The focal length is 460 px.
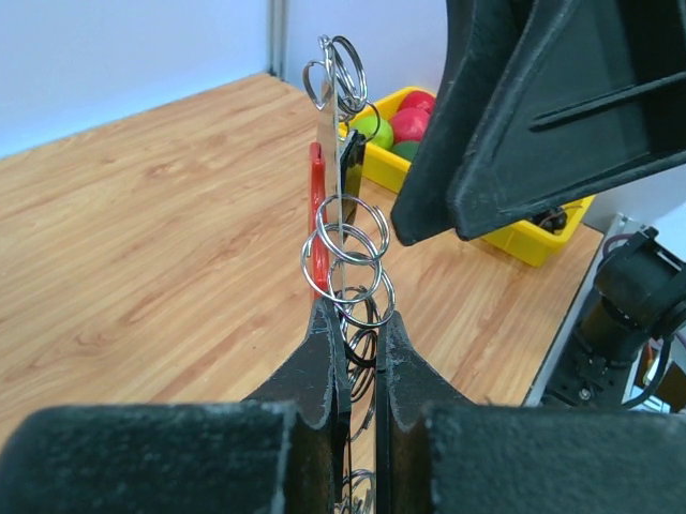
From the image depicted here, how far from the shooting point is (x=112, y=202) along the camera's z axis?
598mm

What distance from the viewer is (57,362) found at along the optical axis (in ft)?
1.404

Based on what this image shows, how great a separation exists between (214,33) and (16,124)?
360 millimetres

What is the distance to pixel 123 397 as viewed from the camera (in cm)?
41.1

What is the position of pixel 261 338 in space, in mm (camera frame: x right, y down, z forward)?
(-82, 83, 472)

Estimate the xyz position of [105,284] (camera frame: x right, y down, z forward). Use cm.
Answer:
(-25.0, 2.9, 50.1)

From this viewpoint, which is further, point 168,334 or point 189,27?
point 189,27

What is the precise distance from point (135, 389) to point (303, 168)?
1.327ft

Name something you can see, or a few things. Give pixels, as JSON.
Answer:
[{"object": "silvery rings", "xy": [343, 230]}]

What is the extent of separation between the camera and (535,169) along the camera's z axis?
4.84 inches

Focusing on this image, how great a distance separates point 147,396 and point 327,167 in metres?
0.358

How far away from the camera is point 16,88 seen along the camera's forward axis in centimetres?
63.0

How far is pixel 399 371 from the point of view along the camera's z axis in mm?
92

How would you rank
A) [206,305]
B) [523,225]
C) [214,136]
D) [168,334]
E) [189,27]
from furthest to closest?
[189,27], [214,136], [523,225], [206,305], [168,334]

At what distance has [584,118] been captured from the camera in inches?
5.01

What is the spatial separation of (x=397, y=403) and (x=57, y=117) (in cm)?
77.6

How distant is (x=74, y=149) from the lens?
0.671m

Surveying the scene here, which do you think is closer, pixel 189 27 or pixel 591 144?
pixel 591 144
